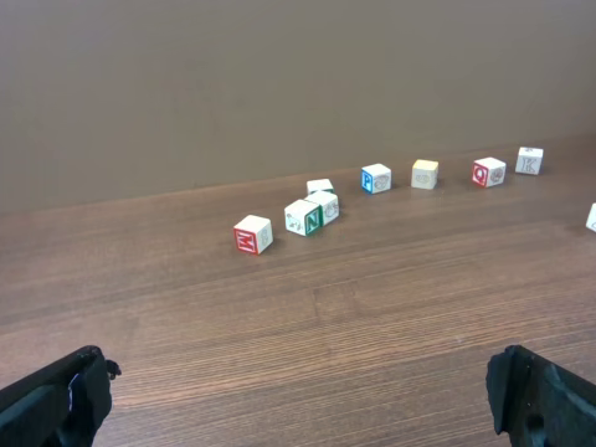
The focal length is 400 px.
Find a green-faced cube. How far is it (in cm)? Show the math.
Position in the image: (303, 219)
Endpoints: (302, 200), (302, 235)
Size in pixels = 235 − 200 = 35 px
Physical size ≈ 4.1 cm
Depth = focal length × physical size / size in pixels = 400 × 4.1 / 35 = 46.9 cm
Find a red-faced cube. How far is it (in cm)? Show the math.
Position in the image: (488, 169)
Endpoints: (472, 172), (504, 172)
Size in pixels = 504 − 472 = 32 px
Physical size ≈ 4.1 cm
Depth = focal length × physical size / size in pixels = 400 × 4.1 / 32 = 51.2 cm
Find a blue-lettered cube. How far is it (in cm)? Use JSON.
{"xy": [375, 174], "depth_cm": 54.0}
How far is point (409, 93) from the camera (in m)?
0.59
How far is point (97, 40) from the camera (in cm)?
49.2
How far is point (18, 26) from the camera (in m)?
0.47
